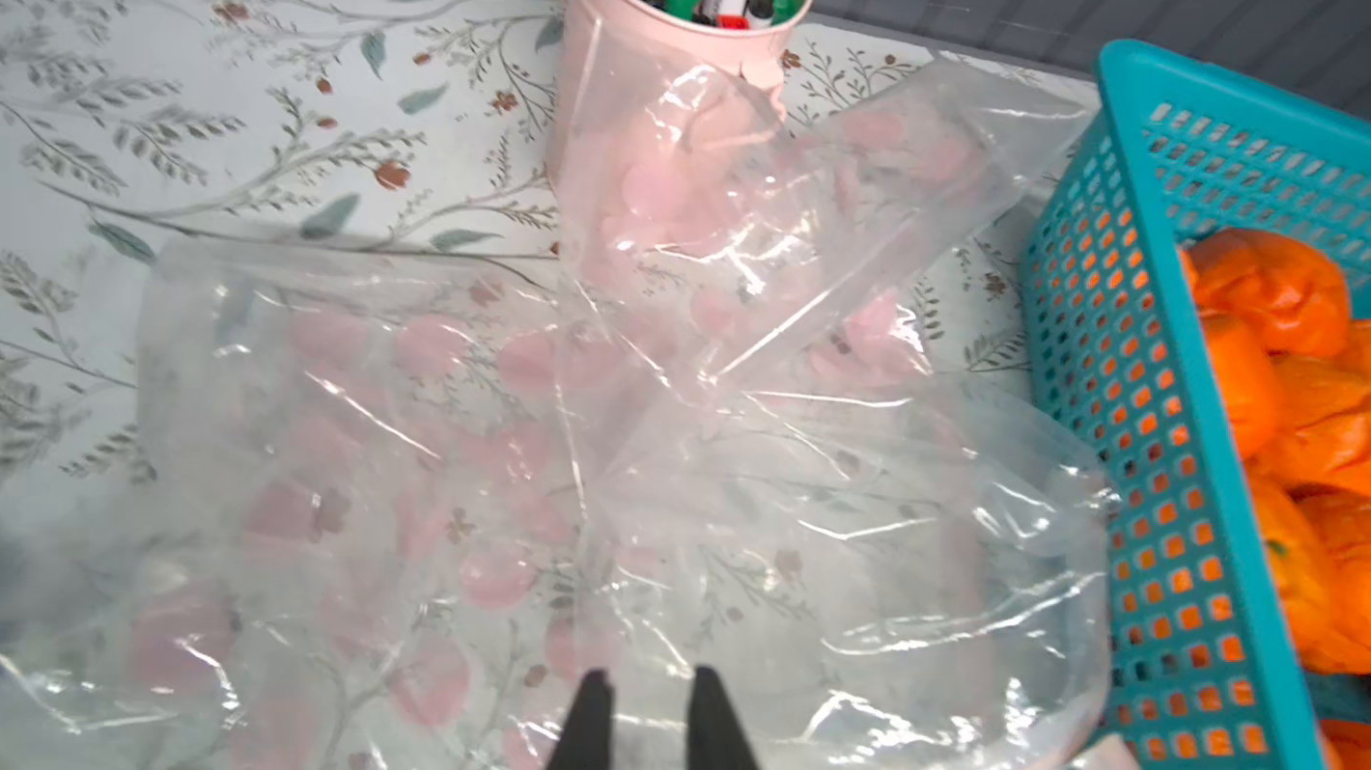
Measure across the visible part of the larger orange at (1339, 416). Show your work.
True size ≈ 5.5 cm
Opposite edges: (1327, 489), (1347, 370)
Size in pixels = √((1347 - 1327)² + (489 - 370)²) = 121 px
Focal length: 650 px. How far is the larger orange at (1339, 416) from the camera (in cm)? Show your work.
Distance from the camera = focal length × true size / size in pixels = 650 × 5.5 / 121 = 29.5 cm
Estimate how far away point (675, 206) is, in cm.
27.0
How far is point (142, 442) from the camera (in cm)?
22.6
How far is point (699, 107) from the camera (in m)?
0.24
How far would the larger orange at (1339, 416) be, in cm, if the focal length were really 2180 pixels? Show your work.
Distance from the camera = focal length × true size / size in pixels = 2180 × 5.5 / 121 = 99.1 cm
